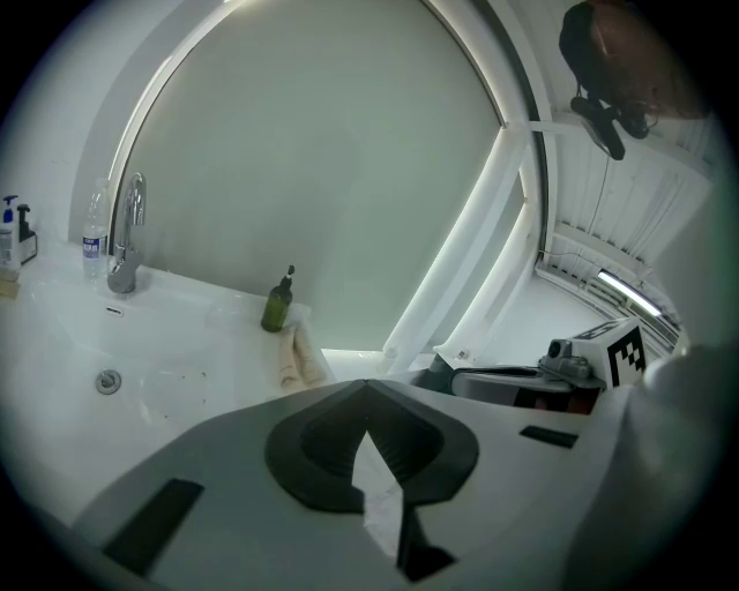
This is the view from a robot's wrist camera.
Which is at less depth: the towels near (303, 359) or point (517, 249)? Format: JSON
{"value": "towels near (303, 359)"}

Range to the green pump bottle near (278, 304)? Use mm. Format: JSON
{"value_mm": 401}

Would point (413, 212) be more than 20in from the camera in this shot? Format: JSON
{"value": true}

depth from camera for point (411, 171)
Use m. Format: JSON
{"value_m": 0.690}

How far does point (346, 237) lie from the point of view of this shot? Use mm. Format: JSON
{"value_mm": 707}

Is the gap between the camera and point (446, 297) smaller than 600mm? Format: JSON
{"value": false}

